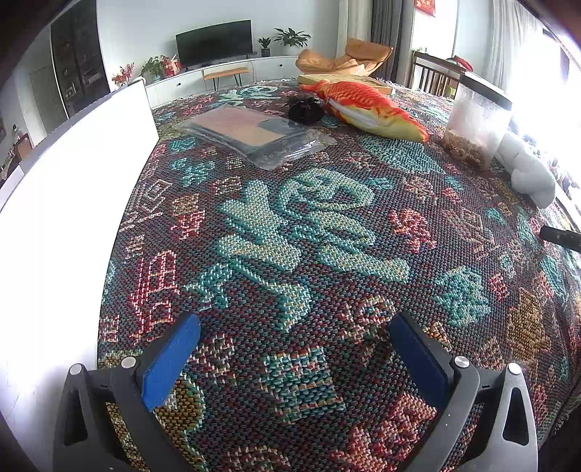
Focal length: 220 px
Prompt: Depth-wise, which is further back, pixel (374, 304) or pixel (225, 184)? Return JSON.
Response: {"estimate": "pixel (225, 184)"}

Prompt: Tell me the distance between the camera and pixel (295, 138). [cm] Return JSON.
Response: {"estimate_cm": 22}

Prompt: Give the depth of pixel (470, 187) relative to the camera. [cm] Return JSON.
Response: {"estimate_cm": 19}

Prompt: Verify: pixel (144, 251) has smaller depth from the camera than pixel (251, 356). Return JSON.
Response: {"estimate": false}

Prompt: What distance is pixel (444, 321) from the camera at in cm? Return JSON.
Response: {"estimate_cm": 11}

Prompt: Using depth, how far is pixel (225, 184) from pixel (251, 356) in cm? Return JSON.
Response: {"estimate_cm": 14}

